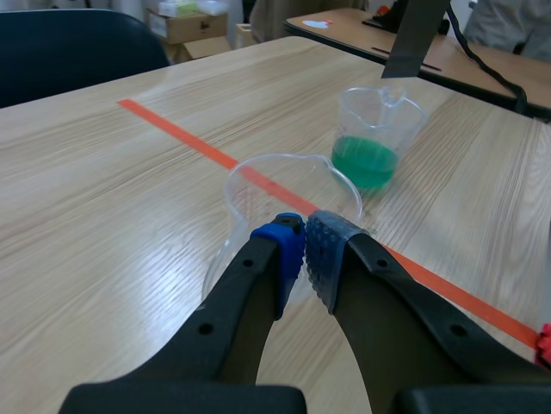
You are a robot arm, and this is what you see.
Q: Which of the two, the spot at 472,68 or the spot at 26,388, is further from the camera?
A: the spot at 472,68
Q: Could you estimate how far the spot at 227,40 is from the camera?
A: 92.2 in
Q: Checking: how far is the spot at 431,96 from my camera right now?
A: 26.0 in
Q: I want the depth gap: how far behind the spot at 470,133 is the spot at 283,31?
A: 14.3 in
